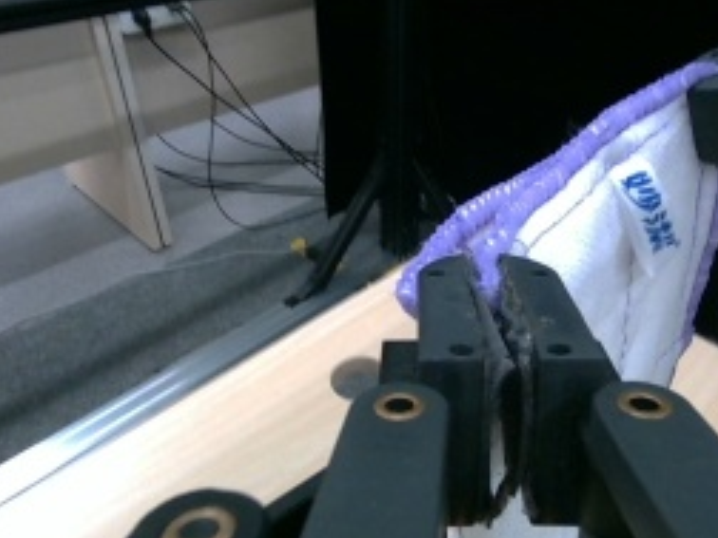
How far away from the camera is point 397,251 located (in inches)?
65.62

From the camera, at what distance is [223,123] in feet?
7.38

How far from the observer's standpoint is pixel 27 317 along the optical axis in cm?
155.3

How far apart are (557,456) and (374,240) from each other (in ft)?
5.48

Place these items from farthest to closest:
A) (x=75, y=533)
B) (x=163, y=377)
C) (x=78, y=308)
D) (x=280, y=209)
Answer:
(x=280, y=209), (x=78, y=308), (x=163, y=377), (x=75, y=533)

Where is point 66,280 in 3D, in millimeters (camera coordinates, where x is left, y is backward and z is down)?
(733, -1664, 28)

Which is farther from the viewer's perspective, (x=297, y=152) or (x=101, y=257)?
(x=297, y=152)

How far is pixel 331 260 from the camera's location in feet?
5.05

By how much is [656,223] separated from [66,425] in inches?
53.26

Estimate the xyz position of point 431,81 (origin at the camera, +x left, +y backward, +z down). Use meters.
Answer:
(-0.168, -1.401, -0.431)

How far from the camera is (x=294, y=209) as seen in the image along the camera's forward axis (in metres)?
1.91

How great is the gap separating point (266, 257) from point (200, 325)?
294mm

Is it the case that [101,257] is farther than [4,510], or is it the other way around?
[101,257]

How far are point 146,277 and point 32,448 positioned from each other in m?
0.53

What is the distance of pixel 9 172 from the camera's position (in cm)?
145.0

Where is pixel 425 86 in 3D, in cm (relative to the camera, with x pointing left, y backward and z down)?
(-15.6, -141.1, -42.0)

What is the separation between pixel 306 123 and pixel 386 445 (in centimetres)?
232.5

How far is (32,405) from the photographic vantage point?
1333 millimetres

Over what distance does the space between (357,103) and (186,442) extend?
1117 mm

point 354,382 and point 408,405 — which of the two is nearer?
point 408,405

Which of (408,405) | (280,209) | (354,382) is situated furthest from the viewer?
(280,209)

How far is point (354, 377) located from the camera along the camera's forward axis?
0.52m

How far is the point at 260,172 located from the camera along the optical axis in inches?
82.98
